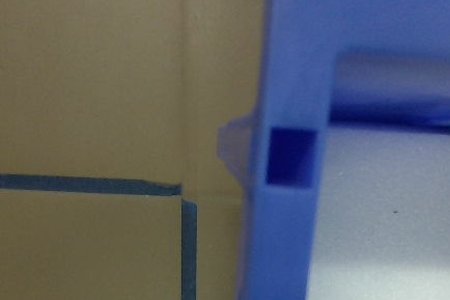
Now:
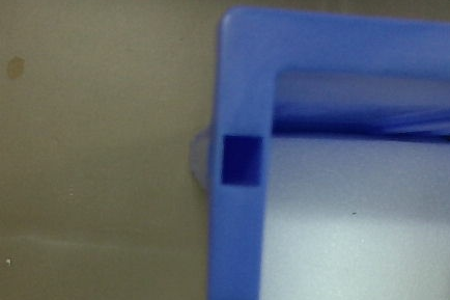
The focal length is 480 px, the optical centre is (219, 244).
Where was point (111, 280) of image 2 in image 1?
out of view
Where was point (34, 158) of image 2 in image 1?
out of view
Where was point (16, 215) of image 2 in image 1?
out of view
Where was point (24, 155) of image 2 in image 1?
out of view
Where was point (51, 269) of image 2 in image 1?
out of view
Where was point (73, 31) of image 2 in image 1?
out of view
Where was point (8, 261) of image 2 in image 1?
out of view
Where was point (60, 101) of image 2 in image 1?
out of view
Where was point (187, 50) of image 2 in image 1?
out of view
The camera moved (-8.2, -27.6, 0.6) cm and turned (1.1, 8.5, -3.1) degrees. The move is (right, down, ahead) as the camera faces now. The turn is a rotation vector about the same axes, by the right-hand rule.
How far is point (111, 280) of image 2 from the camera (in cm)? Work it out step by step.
Same point in image 1: out of view, so can't triangulate
Depth ≈ 24.4 cm
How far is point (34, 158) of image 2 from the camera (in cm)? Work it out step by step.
Same point in image 1: out of view, so can't triangulate
Depth ≈ 23.0 cm
